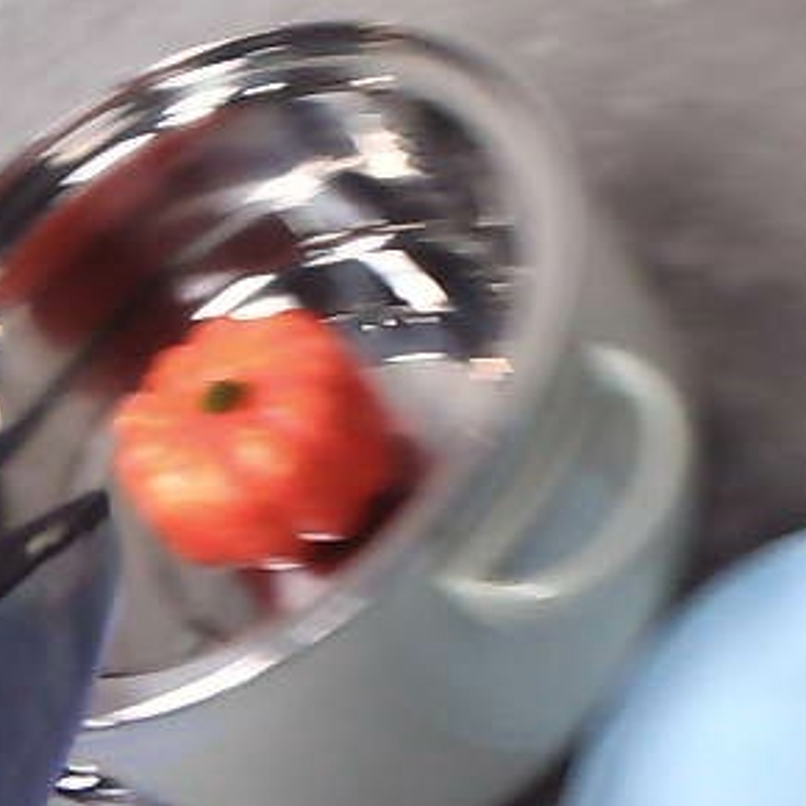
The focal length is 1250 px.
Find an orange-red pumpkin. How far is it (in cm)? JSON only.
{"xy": [257, 432], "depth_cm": 35.6}
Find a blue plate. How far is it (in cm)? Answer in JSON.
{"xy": [799, 790], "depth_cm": 34.5}
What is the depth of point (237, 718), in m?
0.28
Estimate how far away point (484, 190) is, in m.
0.38
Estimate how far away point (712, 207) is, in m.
0.48
